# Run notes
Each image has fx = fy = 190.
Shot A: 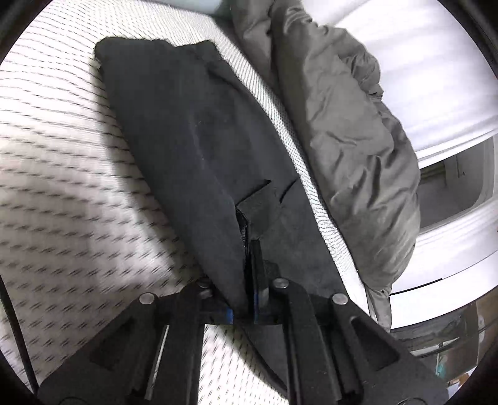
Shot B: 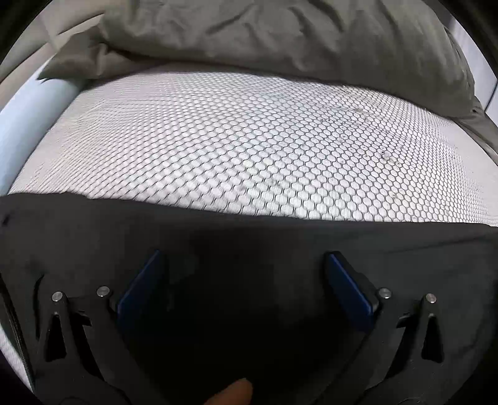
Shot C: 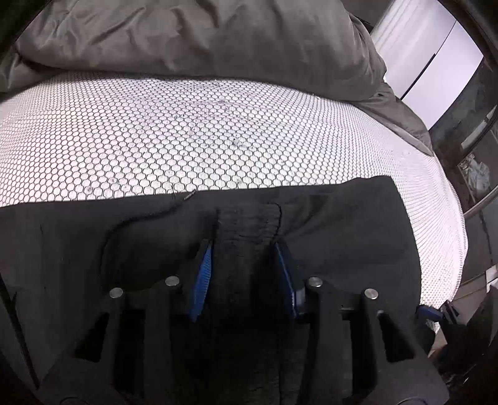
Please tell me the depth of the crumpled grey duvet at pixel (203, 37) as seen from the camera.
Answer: The depth is 21.5 cm.
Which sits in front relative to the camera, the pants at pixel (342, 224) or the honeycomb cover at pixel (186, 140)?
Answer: The pants is nearer.
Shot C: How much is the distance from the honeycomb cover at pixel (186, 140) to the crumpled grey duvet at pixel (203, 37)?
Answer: Around 19.0 cm.
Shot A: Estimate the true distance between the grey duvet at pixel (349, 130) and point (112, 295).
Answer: ~43.1 cm
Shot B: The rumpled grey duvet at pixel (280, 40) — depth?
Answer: 22.0 cm.
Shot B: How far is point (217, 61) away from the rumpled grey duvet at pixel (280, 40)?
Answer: 11.3 cm or so.
